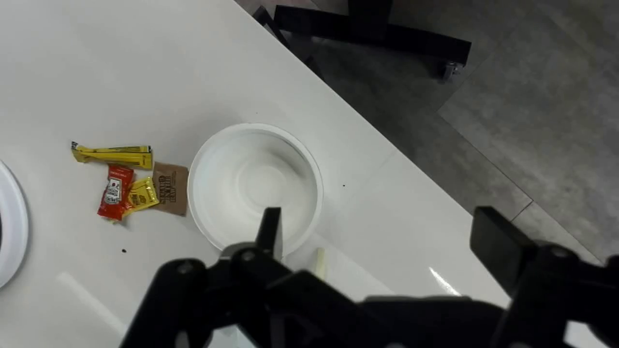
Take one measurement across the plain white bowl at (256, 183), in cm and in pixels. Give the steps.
True size: about 15.3 cm
Edge pixels: (188, 183), (322, 193)
Size in the image = sqrt((322 - 188)^2 + (193 - 183)^2) = 134 px
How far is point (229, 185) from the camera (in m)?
0.45
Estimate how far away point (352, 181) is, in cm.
43.5
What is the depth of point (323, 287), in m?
0.09
